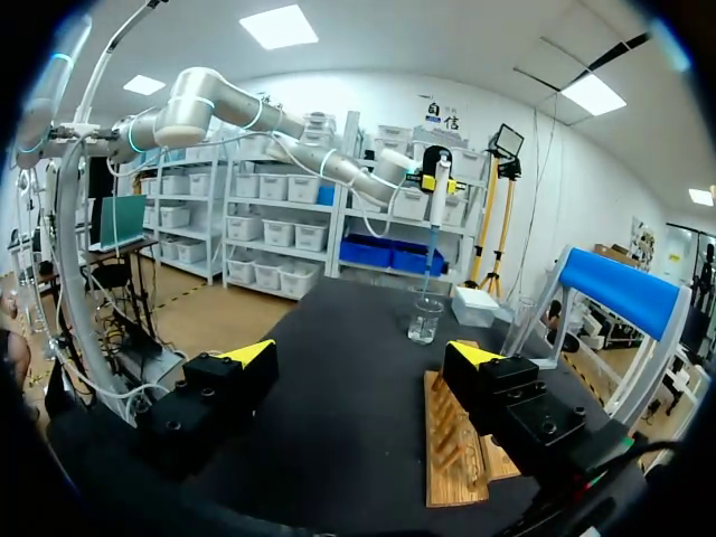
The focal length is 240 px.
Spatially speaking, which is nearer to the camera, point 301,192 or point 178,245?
point 301,192

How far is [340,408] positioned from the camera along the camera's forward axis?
0.908 ft

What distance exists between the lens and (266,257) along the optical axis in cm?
229.8

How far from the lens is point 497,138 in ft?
4.464

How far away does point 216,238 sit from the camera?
2.351 meters

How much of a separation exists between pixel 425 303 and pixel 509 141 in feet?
5.471

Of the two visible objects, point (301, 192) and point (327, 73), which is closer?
point (301, 192)

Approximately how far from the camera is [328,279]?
0.796 m

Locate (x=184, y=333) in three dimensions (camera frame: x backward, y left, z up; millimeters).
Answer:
(-1334, 1336, -543)

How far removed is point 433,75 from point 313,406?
2.895 metres

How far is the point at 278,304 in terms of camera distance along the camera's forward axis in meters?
2.112

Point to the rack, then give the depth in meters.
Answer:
[458,449], 0.177 meters

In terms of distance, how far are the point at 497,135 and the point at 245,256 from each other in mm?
2658

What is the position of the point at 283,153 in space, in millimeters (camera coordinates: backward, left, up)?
(-661, 249, 339)

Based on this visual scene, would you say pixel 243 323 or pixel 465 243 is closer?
pixel 243 323

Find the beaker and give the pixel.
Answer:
[425,319]

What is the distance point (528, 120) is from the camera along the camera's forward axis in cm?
186.6

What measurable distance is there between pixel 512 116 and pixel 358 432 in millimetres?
3020

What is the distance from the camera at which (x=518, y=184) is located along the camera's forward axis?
2.066 m
